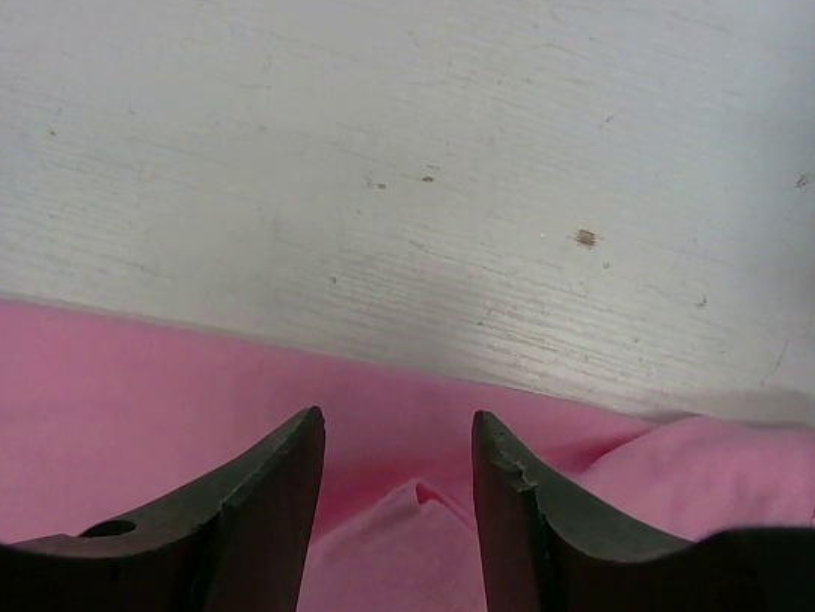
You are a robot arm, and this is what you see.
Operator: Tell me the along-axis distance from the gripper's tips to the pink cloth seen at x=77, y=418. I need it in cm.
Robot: Around 2.7 centimeters forward.
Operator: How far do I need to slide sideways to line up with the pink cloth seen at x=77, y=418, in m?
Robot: 0.110 meters to the left, roughly.
